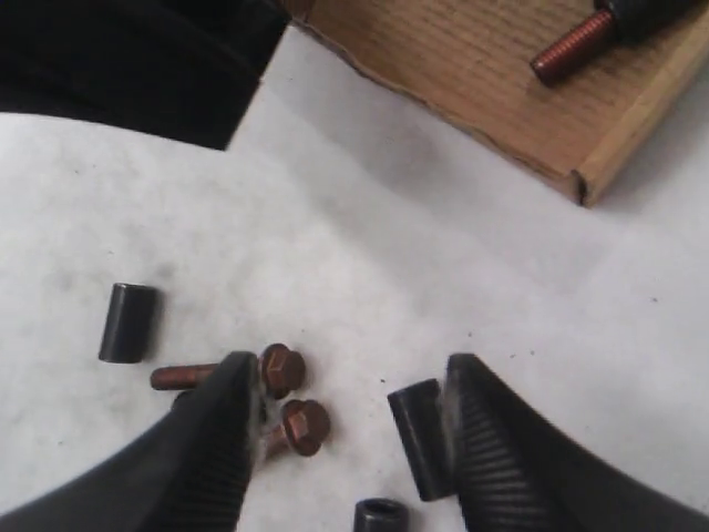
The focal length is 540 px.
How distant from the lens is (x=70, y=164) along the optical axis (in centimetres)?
29.3

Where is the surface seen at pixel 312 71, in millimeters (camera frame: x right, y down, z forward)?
(-18, -73, 233)

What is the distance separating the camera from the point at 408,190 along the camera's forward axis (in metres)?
0.21

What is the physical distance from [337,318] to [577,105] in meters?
0.12

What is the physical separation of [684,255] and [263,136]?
16.6 centimetres

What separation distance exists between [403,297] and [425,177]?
46mm

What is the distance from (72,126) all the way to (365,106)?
174 mm

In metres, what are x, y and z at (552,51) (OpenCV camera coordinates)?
(0.063, -0.061, 0.175)

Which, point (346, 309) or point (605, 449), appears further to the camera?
point (346, 309)

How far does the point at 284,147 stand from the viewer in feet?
0.77

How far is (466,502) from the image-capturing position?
4.05 inches

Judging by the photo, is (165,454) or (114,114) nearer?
(165,454)

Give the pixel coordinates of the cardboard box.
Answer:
(499, 78)

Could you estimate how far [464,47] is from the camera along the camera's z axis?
7.97 inches

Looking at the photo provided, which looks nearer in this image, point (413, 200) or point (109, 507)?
point (109, 507)

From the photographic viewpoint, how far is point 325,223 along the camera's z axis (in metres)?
0.22

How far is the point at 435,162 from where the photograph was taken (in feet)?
0.67

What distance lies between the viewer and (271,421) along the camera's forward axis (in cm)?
21.7
